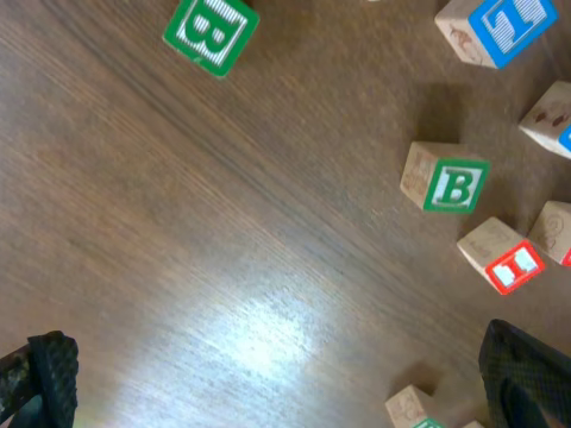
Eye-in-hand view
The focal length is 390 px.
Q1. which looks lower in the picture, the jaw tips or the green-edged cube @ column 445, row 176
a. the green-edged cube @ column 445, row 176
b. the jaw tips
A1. b.

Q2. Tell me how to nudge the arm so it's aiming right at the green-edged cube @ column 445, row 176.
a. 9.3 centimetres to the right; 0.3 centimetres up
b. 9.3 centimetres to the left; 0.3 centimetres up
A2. a.

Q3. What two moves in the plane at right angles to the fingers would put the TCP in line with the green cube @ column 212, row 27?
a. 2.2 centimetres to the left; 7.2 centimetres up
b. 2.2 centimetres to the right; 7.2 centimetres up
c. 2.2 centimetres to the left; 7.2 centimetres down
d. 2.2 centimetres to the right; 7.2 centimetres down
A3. a.

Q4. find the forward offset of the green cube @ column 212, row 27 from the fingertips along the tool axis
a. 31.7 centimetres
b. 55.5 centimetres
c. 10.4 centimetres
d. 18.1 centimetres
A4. c.

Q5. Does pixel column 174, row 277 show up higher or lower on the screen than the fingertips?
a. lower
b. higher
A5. b.

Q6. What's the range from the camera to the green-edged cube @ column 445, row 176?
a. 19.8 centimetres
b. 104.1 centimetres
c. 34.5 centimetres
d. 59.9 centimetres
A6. a.

